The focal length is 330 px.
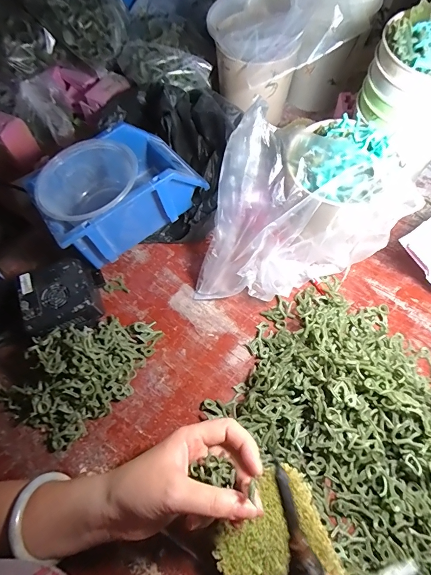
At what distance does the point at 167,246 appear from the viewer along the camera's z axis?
45.1 centimetres

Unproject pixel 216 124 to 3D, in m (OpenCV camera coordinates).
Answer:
(0.002, -0.203, 0.412)

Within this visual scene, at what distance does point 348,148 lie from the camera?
325 mm

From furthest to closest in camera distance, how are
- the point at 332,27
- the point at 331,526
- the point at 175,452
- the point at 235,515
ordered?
the point at 332,27
the point at 331,526
the point at 175,452
the point at 235,515

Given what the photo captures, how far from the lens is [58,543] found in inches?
10.78

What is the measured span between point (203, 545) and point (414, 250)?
1.218 ft

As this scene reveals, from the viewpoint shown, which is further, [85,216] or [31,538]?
[85,216]

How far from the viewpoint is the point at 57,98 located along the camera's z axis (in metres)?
0.532

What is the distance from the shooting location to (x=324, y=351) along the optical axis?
0.353 meters

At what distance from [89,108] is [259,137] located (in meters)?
0.348

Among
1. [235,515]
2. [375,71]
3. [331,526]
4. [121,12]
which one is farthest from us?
[121,12]

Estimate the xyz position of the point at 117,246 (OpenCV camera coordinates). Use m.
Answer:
(-0.117, -0.049, 0.396)

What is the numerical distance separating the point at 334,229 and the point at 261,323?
13.6 cm

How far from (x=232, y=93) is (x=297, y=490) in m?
0.488

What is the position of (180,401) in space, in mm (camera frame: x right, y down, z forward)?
(-39, 127, 368)

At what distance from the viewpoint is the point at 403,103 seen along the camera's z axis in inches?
12.70

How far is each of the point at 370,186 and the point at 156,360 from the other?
0.289 meters

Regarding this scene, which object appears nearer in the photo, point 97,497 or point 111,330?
point 97,497

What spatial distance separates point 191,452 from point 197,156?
358mm

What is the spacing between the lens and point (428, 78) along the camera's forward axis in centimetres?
30.5

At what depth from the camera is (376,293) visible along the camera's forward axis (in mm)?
411

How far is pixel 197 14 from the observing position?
519mm

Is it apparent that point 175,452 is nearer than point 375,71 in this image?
Yes
